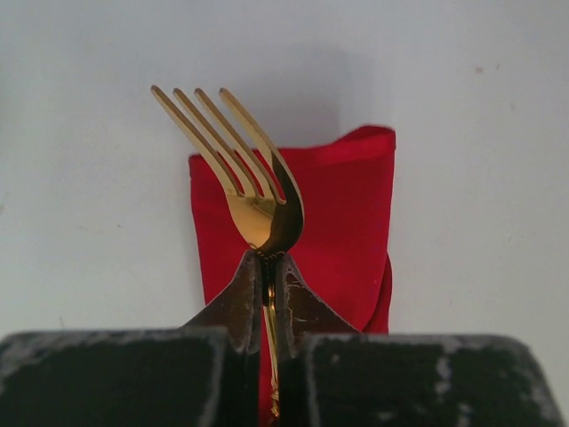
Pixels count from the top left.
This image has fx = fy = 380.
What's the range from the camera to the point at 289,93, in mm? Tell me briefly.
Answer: Along the camera's viewing axis, the point at 289,93 is 189 millimetres out.
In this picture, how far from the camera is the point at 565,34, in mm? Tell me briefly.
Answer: The range from the camera to the point at 565,34 is 190 millimetres.
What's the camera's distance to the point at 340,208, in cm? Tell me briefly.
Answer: The camera sees the point at 340,208 at a depth of 18.4 centimetres.
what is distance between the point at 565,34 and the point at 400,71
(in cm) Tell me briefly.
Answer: The real-world distance between the point at 565,34 and the point at 400,71 is approximately 8.4 centimetres.
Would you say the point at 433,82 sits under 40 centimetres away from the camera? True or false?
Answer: true
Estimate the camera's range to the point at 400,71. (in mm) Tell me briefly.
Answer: Relative to the camera, the point at 400,71 sits at a depth of 189 millimetres.
